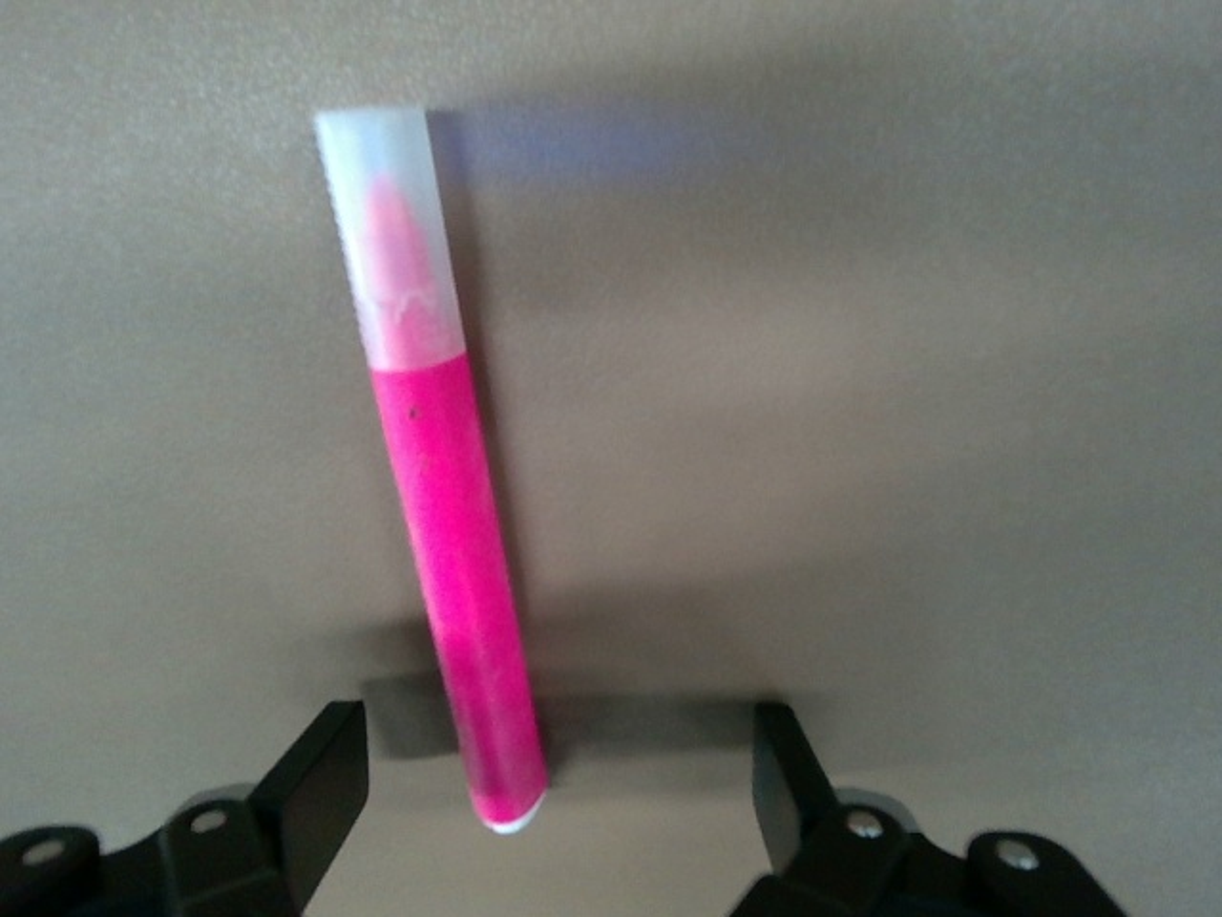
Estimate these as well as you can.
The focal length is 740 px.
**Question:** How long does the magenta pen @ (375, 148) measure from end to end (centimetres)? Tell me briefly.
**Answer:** About 13 cm, I think.

